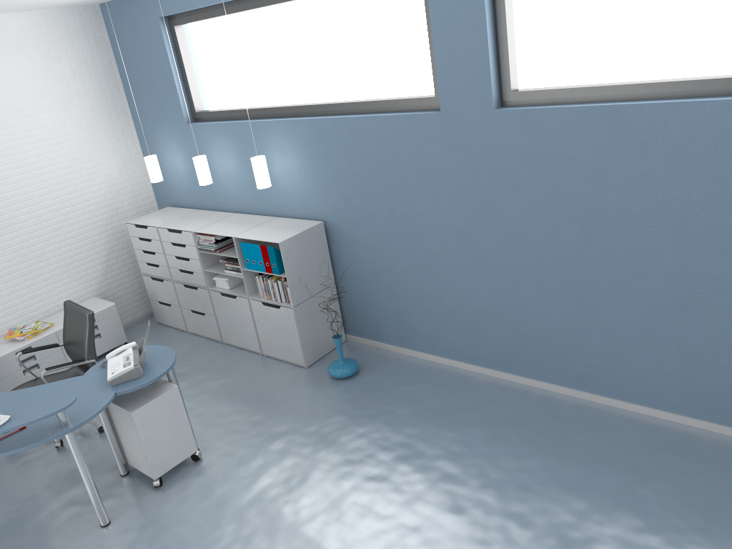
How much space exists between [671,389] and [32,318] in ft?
18.2

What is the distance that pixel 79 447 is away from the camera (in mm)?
3765

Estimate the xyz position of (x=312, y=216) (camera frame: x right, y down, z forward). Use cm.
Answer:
(-46, -50, 545)

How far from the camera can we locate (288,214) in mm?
5648

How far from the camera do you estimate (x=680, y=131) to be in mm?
3375

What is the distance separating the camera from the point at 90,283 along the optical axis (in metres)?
6.50

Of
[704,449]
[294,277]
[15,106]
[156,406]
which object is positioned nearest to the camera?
[704,449]

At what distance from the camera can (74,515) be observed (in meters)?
4.11

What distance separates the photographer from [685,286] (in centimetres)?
367

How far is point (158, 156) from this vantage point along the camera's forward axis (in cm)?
660

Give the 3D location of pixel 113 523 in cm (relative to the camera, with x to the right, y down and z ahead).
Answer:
(-159, 156, 398)

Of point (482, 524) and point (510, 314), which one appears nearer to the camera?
point (482, 524)

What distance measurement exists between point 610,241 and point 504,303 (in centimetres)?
94

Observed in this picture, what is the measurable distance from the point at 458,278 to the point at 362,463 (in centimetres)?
151

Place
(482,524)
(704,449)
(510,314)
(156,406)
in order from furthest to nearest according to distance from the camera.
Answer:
(510,314)
(156,406)
(704,449)
(482,524)

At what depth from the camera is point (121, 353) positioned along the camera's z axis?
4.31 m

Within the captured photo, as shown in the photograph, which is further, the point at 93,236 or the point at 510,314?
the point at 93,236

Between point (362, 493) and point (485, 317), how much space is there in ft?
5.21

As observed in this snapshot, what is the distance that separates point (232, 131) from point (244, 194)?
589 millimetres

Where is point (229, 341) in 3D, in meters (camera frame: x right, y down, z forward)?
(-1.30, 0.64, 6.04)

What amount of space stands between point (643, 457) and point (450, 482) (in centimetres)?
115

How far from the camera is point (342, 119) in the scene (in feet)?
15.8

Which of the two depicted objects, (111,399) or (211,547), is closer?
(211,547)
